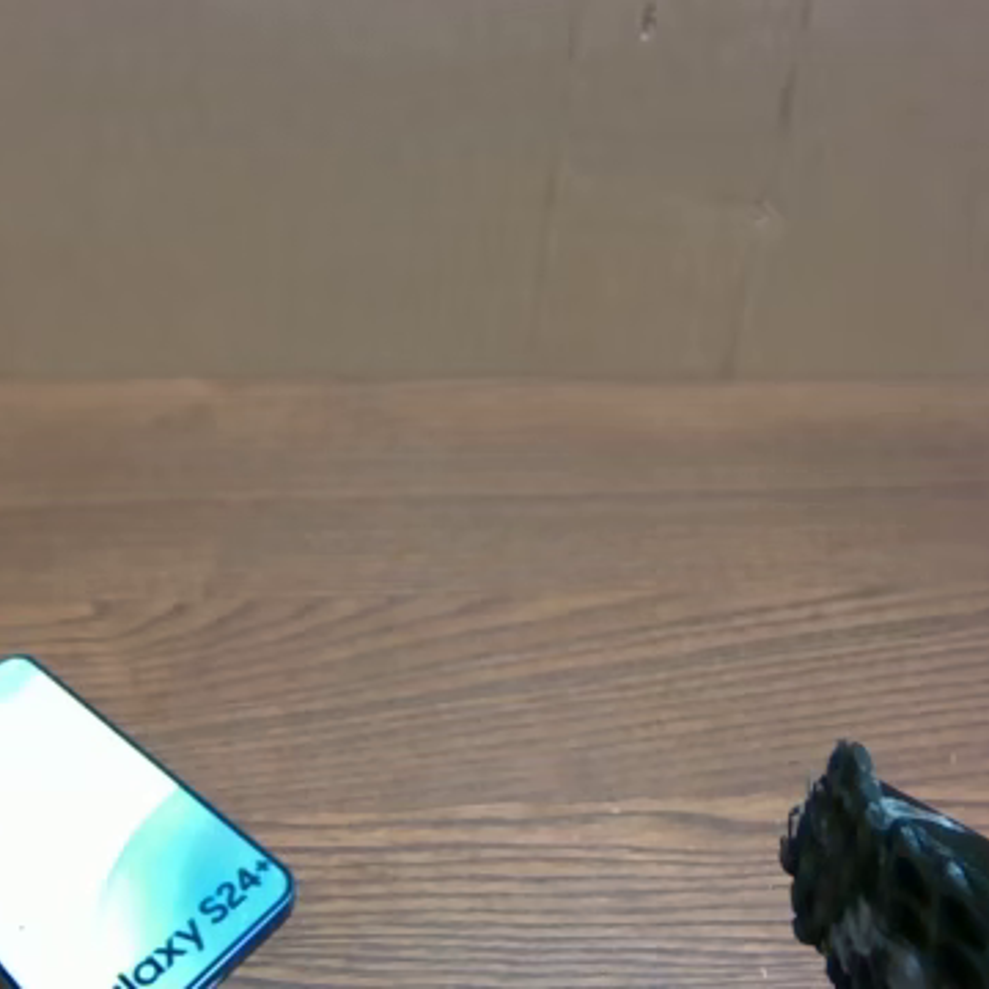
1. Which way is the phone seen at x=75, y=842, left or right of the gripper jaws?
Left.
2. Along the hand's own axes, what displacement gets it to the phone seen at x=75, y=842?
9.9 centimeters left; 14.5 centimeters down; 12.9 centimeters forward.
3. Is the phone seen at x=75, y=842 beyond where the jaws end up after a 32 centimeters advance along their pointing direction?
No.
